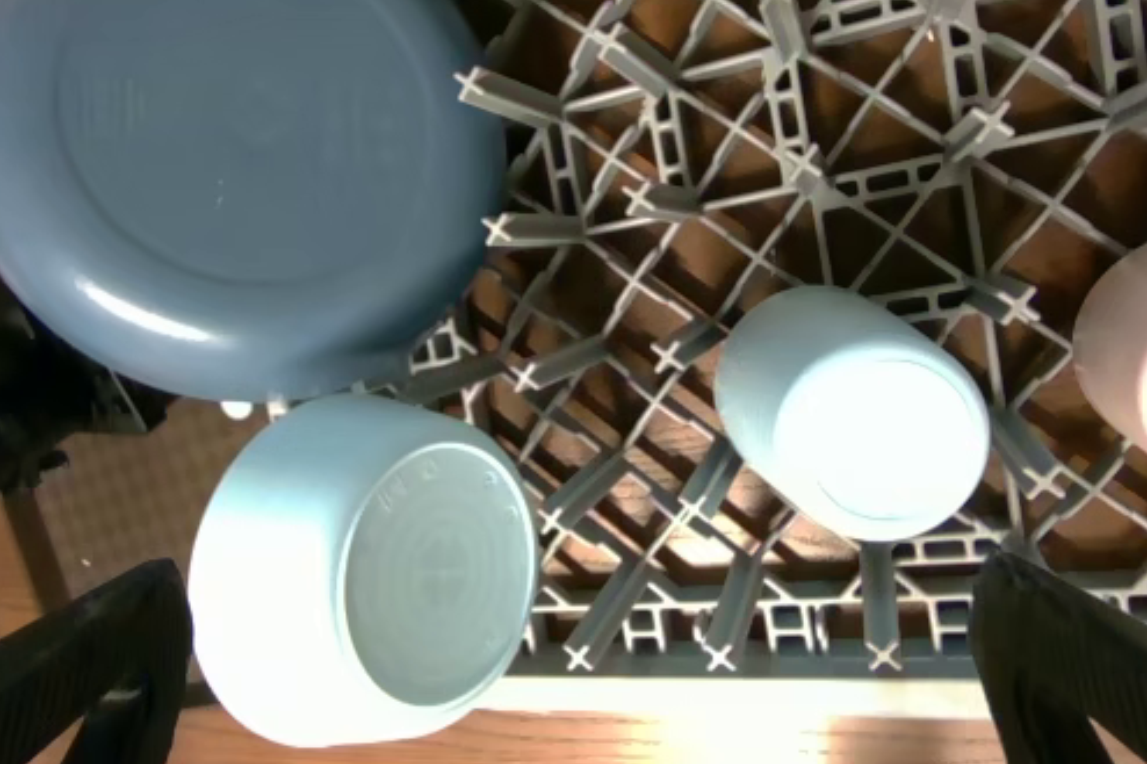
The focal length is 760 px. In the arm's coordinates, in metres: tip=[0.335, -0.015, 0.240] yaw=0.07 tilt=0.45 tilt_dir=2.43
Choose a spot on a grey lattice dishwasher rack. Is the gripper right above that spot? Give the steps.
Grey lattice dishwasher rack: at (716, 637)
Spot straight below the gripper: (743, 411)
Error right in the picture ~ -0.010 m
Error up in the picture ~ -0.089 m
Picture right, in the arm's axes = (cos(yaw), sin(yaw)) = (cos(0.07), sin(0.07)) = (0.998, 0.070)
Picture up, in the arm's axes = (-sin(yaw), cos(yaw)) = (-0.070, 0.998)
Move = error right * picture right + error up * picture up = -0.010 * (0.998, 0.070) + (-0.089) * (-0.070, 0.998) = (-0.004, -0.090) m
Target = tip + move = (0.335, -0.015) + (-0.004, -0.090) = (0.331, -0.105) m
Distance to move = sqrt((-0.004)**2 + (-0.090)**2) = 0.090 m
Lined up (within 0.02 m)? 0.090 >= 0.02, so no
